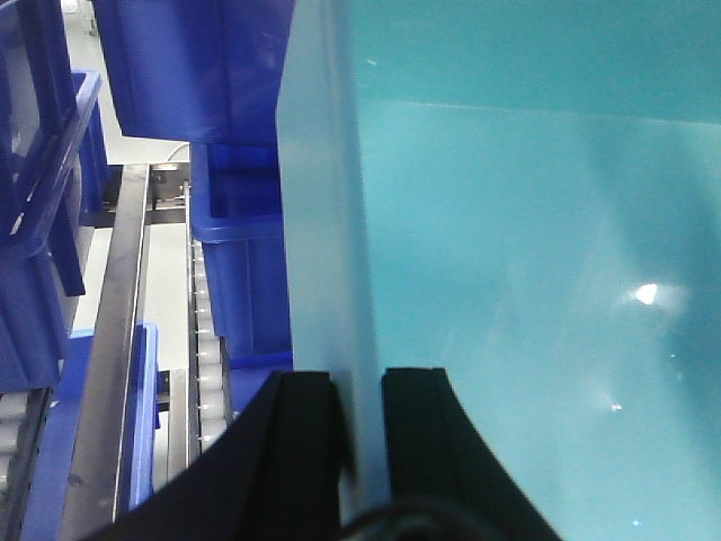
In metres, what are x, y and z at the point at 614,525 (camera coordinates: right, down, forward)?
(0.099, 0.103, 0.208)

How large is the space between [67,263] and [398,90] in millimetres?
468

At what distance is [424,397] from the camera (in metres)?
0.10

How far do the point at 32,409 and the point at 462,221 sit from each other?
0.48m

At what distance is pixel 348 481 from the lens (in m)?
0.10

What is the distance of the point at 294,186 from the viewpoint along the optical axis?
0.600ft

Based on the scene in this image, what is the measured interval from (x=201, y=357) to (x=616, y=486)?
1.496 ft

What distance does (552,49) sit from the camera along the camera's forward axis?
0.23 m

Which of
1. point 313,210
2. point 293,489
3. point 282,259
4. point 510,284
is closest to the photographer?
point 293,489

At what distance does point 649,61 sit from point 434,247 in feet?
0.39

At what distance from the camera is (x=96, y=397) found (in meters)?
0.48

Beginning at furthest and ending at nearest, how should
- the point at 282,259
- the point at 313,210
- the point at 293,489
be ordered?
the point at 282,259, the point at 313,210, the point at 293,489

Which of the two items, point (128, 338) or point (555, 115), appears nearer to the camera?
point (555, 115)

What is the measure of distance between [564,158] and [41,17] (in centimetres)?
52.0

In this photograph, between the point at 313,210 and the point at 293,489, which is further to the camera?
the point at 313,210

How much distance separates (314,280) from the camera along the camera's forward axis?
6.14 inches

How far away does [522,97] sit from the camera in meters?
0.23

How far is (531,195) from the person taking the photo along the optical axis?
8.74 inches

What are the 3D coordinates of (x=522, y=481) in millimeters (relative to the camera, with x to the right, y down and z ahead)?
(67, 89, 213)

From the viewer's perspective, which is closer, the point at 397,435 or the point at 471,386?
the point at 397,435

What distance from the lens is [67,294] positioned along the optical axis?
57.0 cm

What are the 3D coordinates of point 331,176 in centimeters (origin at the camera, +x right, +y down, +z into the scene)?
(-0.3, -1.5, 12.2)

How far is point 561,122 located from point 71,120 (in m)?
0.58
